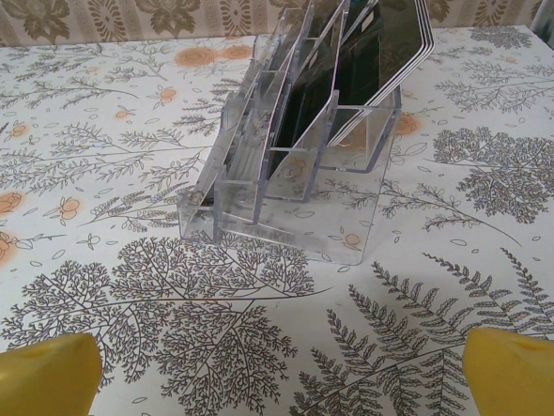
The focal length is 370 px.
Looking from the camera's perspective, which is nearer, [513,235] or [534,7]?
[513,235]

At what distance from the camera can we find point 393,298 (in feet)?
0.600

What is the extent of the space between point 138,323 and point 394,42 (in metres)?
0.170

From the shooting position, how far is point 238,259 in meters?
0.200

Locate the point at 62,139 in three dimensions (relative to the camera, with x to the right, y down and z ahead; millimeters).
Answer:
(-162, -52, 275)

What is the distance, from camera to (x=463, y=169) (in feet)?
0.793

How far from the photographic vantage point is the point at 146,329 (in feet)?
0.577

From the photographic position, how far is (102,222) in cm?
22.1

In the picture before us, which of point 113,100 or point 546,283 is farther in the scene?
point 113,100

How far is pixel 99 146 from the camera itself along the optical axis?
0.268m

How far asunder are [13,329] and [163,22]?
34.6cm

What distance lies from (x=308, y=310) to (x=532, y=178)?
0.174 metres

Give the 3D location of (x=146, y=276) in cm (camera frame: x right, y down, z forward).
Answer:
(-7.0, 3.7, 19.5)

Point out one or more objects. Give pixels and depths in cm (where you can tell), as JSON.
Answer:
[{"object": "credit cards", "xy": [385, 40], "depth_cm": 15.3}, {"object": "clear rack", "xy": [284, 185]}]

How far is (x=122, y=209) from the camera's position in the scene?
0.745 ft

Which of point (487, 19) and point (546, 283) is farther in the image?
point (487, 19)

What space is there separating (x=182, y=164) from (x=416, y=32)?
17.0 cm

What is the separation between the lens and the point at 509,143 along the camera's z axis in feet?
0.845
